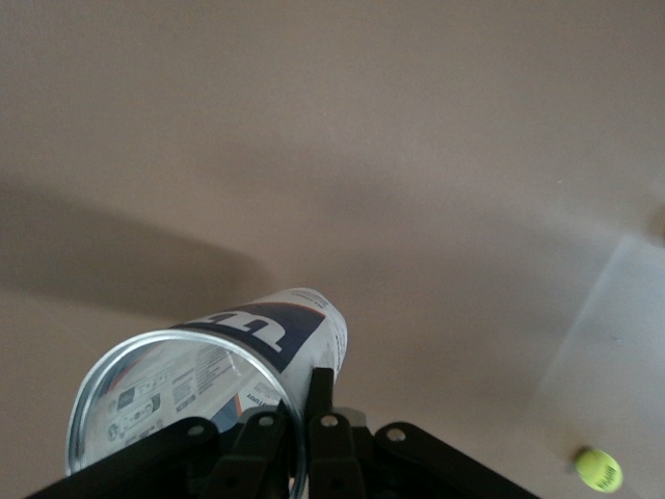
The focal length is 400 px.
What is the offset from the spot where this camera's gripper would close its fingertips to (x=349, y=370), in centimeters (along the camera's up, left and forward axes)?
(-7.0, -2.6, 29.4)

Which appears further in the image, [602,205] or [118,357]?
[602,205]

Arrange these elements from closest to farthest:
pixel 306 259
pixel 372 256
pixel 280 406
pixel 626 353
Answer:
1. pixel 280 406
2. pixel 306 259
3. pixel 372 256
4. pixel 626 353

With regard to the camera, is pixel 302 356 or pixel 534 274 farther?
pixel 534 274

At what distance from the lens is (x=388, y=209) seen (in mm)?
399

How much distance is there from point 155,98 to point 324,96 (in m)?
0.130

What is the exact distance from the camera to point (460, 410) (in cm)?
57.5

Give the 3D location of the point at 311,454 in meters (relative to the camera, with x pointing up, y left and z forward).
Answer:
(-0.049, 0.006, 0.097)

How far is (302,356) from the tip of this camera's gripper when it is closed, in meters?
0.022

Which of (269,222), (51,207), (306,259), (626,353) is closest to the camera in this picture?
(51,207)

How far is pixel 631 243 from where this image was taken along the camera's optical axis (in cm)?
59.9

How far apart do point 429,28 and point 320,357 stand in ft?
1.007

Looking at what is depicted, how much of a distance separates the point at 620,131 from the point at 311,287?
1.425 ft

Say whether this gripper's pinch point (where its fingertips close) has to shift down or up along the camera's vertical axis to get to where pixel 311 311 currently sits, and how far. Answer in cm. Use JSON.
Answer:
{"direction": "up", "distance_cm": 3.1}

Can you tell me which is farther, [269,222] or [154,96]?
[269,222]

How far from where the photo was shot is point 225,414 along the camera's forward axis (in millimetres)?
207

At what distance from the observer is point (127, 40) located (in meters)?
0.265

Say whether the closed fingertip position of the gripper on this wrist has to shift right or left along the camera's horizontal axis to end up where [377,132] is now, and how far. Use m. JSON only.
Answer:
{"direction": "right", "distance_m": 0.048}

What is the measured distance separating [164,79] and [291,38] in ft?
0.324

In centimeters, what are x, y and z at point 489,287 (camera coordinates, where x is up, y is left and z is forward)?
(-4.2, -19.3, 50.3)

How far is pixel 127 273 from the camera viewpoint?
1.051 ft

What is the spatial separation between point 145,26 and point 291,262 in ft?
0.696

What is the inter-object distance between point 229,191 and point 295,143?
6.8 cm

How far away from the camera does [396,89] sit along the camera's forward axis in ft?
1.166

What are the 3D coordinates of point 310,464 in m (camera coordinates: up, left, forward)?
(-0.049, 0.006, 0.093)

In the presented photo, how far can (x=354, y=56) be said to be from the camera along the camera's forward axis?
0.329 meters

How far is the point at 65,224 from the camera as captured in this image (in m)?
0.290
